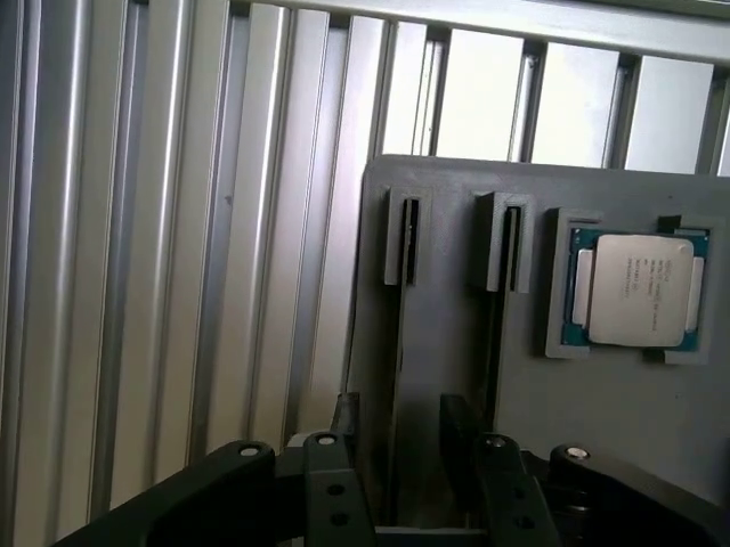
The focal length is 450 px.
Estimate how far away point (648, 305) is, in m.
0.17
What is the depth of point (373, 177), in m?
0.18
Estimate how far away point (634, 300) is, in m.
0.17
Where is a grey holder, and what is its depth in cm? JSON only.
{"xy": [456, 341], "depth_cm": 18.0}
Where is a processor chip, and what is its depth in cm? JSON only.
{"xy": [639, 290], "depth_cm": 16.6}
